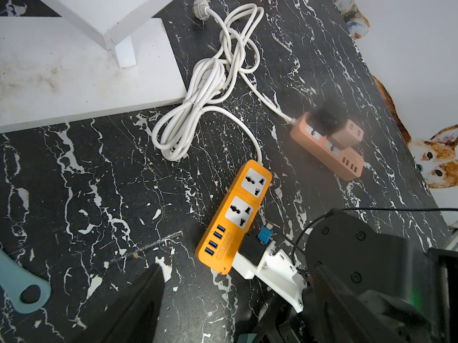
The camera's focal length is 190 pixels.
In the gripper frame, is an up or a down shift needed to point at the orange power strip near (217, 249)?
down
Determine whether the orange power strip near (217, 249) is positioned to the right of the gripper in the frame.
no
